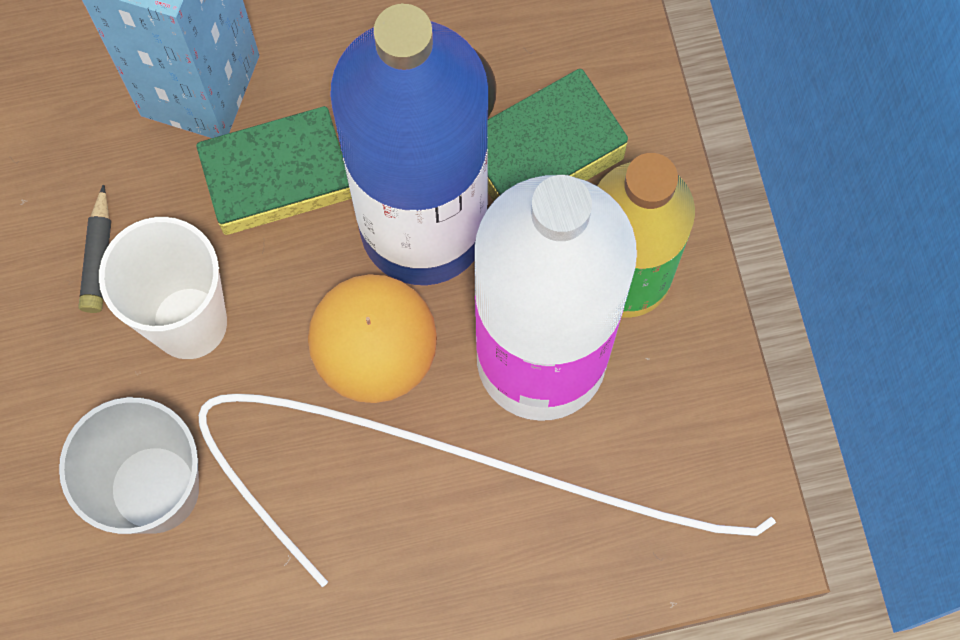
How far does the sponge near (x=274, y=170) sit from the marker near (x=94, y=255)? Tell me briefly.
Approximately 0.4 feet.
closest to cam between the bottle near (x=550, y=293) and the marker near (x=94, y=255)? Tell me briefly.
Looks like the bottle.
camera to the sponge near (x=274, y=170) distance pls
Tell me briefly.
Approximately 3.8 feet.
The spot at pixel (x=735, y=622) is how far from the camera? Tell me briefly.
Looks like 5.9 feet.
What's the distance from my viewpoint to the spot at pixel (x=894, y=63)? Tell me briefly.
Close to 4.6 feet.
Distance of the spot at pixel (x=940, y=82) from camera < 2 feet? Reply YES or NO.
NO
